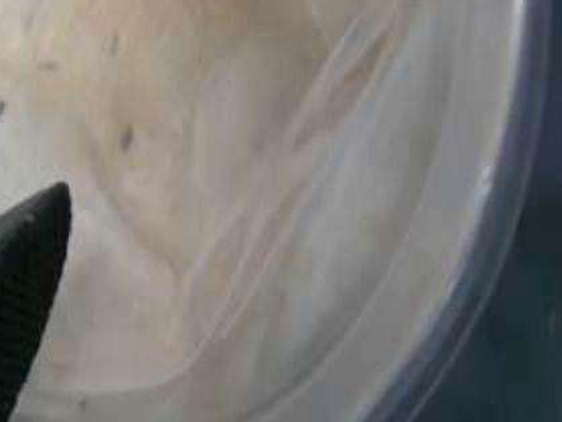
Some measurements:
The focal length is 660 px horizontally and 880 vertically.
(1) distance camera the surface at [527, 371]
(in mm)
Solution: 139mm
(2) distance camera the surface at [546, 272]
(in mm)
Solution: 141mm
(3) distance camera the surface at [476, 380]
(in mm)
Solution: 143mm
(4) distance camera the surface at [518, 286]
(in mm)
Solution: 143mm
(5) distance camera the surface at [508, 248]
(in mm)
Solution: 145mm
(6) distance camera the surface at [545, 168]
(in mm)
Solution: 145mm
